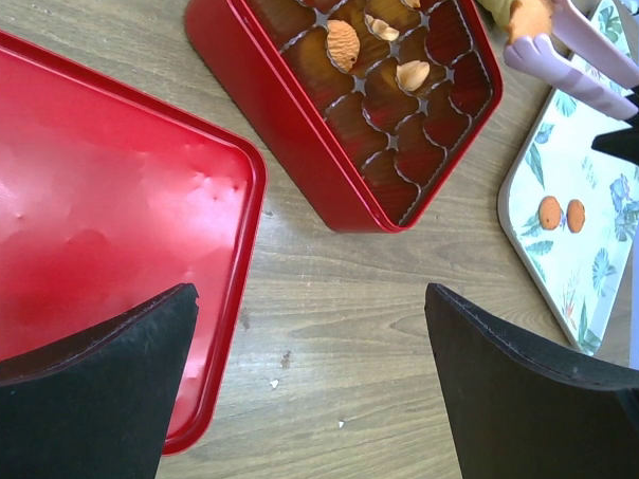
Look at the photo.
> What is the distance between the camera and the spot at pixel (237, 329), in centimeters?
26.0 centimeters
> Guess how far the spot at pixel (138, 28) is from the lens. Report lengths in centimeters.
22.7 centimeters
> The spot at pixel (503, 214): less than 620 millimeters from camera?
Yep
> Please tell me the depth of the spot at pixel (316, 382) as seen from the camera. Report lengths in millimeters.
296 millimeters
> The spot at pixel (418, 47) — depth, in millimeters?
298 millimeters
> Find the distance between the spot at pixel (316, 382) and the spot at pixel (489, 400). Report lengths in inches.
8.6 inches
